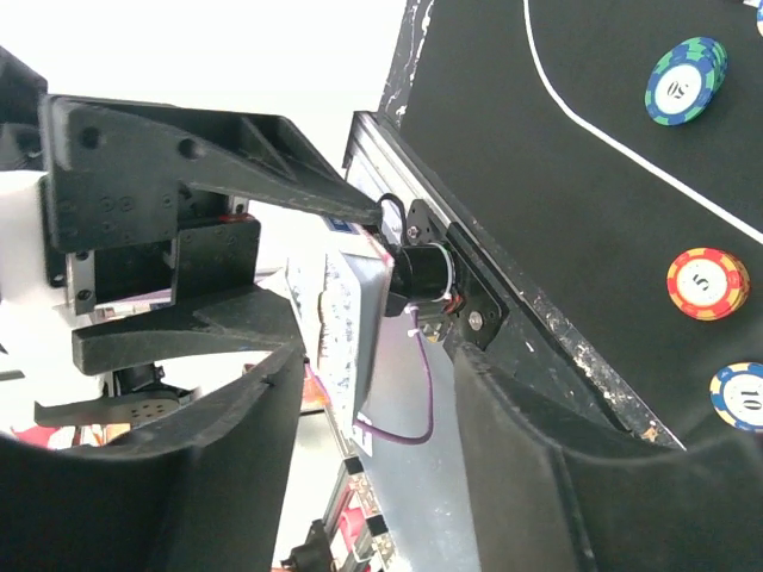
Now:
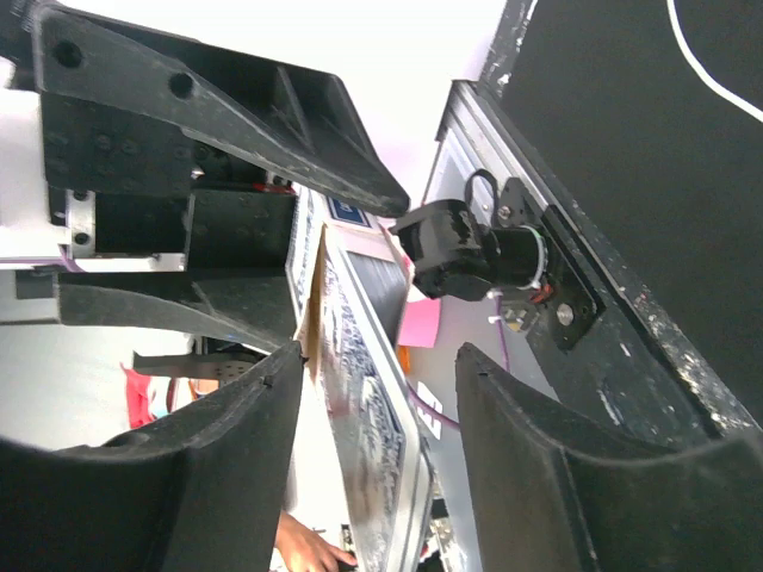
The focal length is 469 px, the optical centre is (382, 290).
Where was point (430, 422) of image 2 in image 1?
[362, 440]
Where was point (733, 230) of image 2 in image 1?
[601, 235]
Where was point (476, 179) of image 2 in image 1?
[384, 202]
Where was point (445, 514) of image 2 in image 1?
[384, 529]
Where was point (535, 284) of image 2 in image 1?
[447, 295]
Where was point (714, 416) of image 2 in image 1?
[606, 394]
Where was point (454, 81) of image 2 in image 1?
[356, 112]
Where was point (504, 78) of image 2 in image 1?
[402, 109]
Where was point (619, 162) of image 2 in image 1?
[507, 182]
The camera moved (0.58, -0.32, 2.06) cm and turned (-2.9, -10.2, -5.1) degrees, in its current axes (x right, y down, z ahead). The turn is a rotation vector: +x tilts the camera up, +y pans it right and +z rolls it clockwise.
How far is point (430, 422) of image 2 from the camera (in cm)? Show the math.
In image 1: (362, 440)
Lens distortion: small
Corrected for the turn = (362, 440) rotated by (2.9, 10.2, 5.1) degrees = (433, 416)
Parallax in y = 416 - 422 = -6 px, too small to triangulate
Estimated depth: about 79.7 cm
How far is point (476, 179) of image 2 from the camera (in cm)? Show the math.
In image 1: (384, 202)
Lens distortion: small
Corrected for the turn = (384, 202) rotated by (2.9, 10.2, 5.1) degrees = (478, 180)
Parallax in x = 478 - 476 = 2 px, too small to triangulate
Estimated depth: about 60.4 cm
